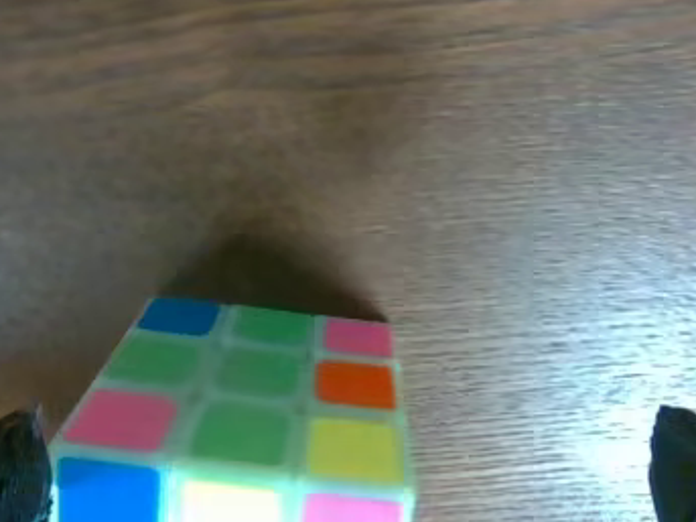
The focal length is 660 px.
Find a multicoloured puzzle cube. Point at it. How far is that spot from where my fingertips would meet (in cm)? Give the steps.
Where the fingertips would meet: at (331, 449), depth: about 9.5 cm
Multicoloured puzzle cube: at (232, 453), depth: about 10.1 cm
Ahead = object depth - fingertip depth = 10.1 - 9.5 = 0.6 cm
Right of the fingertips: about -1.5 cm
Down from the fingertips: about 0.3 cm
Straight-line distance = sqrt(ahead^2 + right^2 + down^2) = sqrt(0.6^2 + (-1.5)^2 + 0.3^2) = 1.6 cm
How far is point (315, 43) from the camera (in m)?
0.134
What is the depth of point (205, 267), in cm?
14.9
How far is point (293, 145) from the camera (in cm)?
14.0
